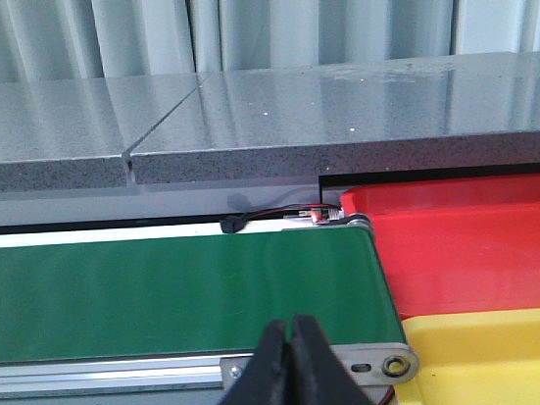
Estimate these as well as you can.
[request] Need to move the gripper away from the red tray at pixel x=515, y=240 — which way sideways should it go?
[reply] left
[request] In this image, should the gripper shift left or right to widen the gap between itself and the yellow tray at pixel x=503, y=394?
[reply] left
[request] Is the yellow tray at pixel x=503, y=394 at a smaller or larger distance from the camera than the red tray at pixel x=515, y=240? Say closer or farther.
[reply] closer
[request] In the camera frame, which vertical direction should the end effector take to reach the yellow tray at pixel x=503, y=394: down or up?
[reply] down
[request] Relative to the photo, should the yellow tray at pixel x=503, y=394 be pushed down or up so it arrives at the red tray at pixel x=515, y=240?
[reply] up
